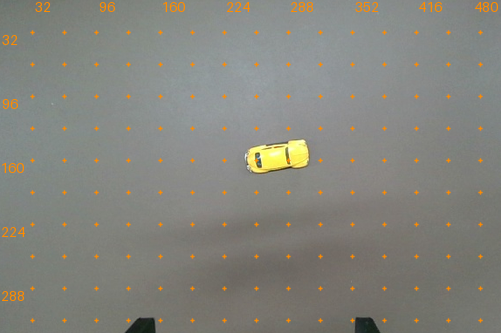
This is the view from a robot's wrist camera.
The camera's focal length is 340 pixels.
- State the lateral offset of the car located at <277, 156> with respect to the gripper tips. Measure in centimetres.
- 0.9 centimetres right
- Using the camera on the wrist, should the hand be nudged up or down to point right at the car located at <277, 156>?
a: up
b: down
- a
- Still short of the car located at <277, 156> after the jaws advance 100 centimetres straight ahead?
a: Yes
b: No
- b
